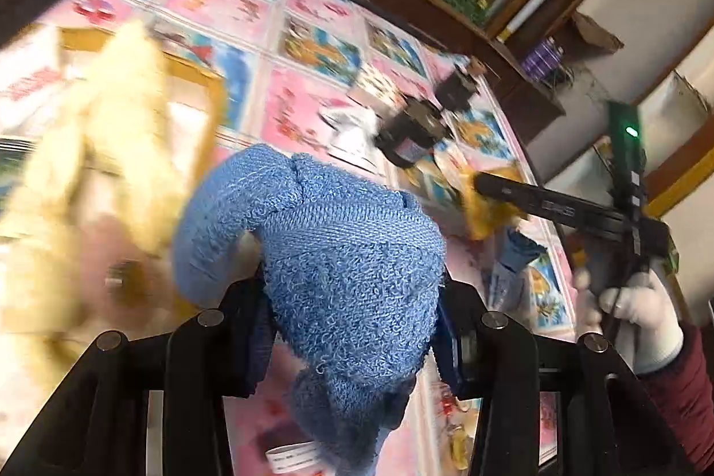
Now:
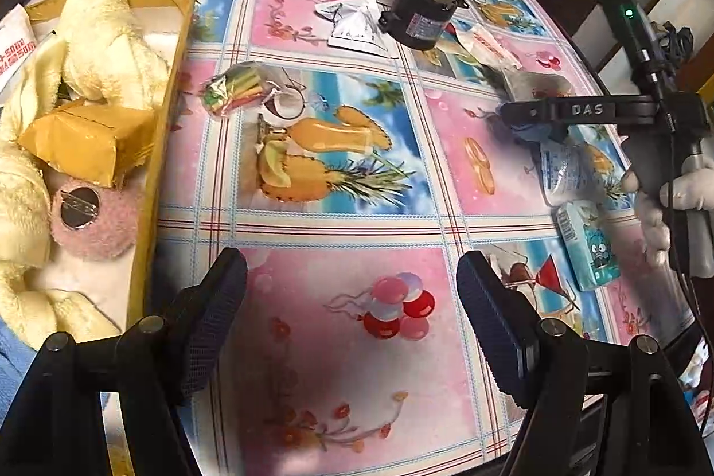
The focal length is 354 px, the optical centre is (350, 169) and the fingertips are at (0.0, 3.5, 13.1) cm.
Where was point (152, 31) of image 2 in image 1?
[174, 100]
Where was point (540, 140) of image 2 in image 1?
[492, 264]
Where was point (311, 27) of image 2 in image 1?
[314, 131]
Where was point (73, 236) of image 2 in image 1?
[97, 302]
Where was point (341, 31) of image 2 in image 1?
[341, 142]
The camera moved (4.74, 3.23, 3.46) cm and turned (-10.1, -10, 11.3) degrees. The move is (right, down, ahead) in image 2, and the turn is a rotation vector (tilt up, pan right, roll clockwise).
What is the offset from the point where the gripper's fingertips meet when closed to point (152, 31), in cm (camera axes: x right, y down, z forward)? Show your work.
Match in image 1: (174, 100)
Lens distortion: too large to triangulate
Depth: about 23.7 cm
Right of the camera: about -16.0 cm
Down from the camera: about -11.1 cm
From the fingertips = (right, down, depth) - fingertips = (-16.0, -11.1, 23.7) - (0.0, 3.5, 13.1) = (-16.0, -14.6, 10.6) cm
Between the fingers? no
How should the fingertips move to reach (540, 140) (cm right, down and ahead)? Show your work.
Match in image 1: (492, 264)
Lens distortion: too large to triangulate
Depth: about 28.1 cm
Right of the camera: about 16.8 cm
Down from the camera: about -2.6 cm
From the fingertips = (right, down, depth) - fingertips = (16.8, -2.6, 28.1) - (0.0, 3.5, 13.1) = (16.8, -6.1, 15.0) cm
Between the fingers? no
